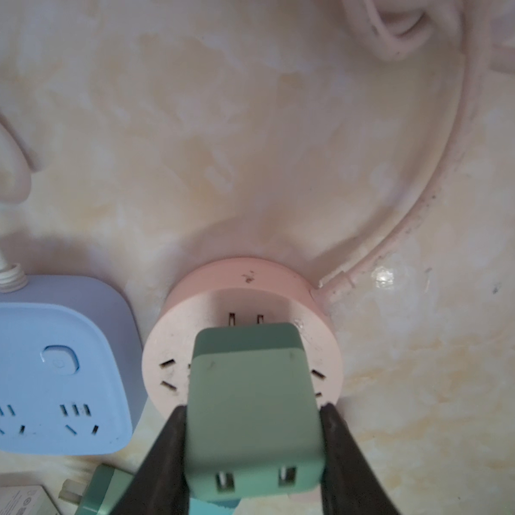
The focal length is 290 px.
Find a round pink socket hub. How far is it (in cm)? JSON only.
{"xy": [240, 286], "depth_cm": 12.4}
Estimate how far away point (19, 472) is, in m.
0.225
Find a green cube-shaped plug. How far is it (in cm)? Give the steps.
Position in the image: (251, 401)
Edge pixels: (186, 418), (315, 405)
Size in the image = sqrt((315 - 186)^2 + (418 - 405)^2) = 130 px
Actual size: about 3.7 cm
Depth = focal length * actual size / size in the image = 290 * 3.7 / 130 = 8.3 cm
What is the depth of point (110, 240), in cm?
14.7
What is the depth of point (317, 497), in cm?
22.9
